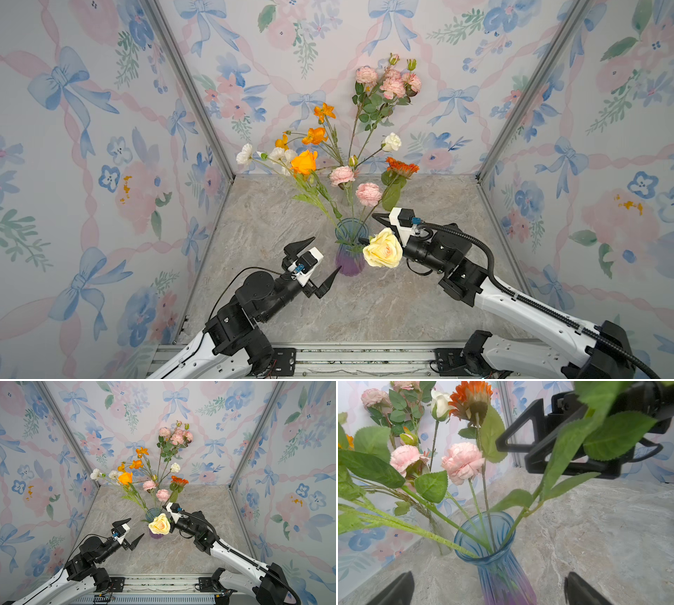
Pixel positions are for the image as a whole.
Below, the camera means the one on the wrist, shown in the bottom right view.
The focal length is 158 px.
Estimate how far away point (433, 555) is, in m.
0.55
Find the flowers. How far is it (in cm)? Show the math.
Pixel: (461, 462)
Edges: (452, 445), (472, 477)
Apparent size = sqrt((472 - 452)^2 + (477 - 445)^2) = 38 px
Real size ≈ 6.1 cm
Distance from the camera = focal length * real size / apparent size = 158 * 6.1 / 38 = 25.4 cm
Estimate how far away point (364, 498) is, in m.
0.18
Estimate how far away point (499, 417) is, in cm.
28.3
